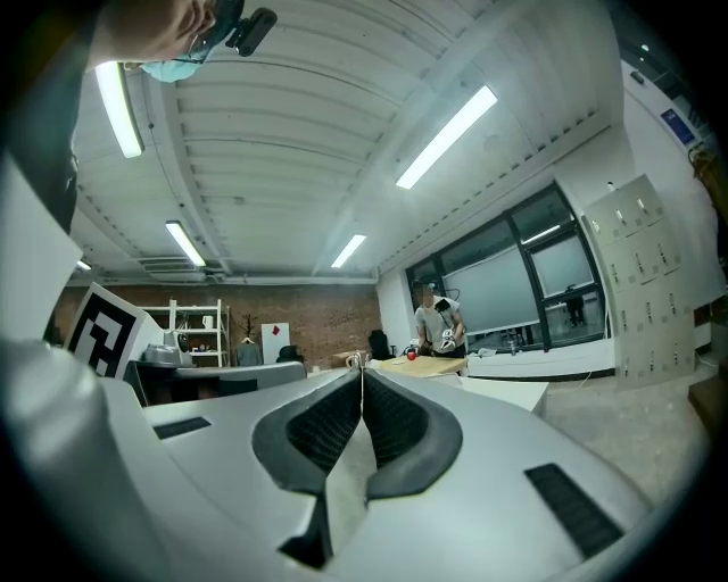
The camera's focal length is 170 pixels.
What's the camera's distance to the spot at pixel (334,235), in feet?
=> 8.6
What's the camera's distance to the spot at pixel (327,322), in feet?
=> 13.5
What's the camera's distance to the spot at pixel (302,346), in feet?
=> 12.1
